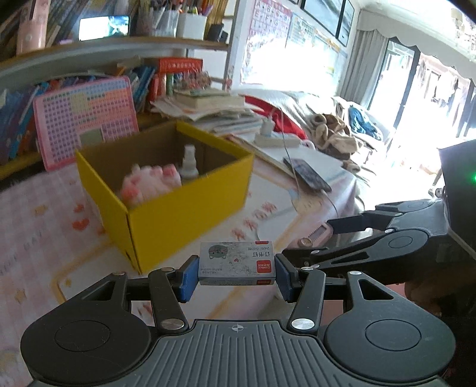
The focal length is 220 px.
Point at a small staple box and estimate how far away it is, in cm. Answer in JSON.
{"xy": [232, 263], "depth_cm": 14.1}
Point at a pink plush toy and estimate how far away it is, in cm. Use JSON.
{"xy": [146, 183], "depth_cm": 26.2}
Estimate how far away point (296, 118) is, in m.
1.496
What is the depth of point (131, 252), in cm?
26.0
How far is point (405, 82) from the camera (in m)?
2.455
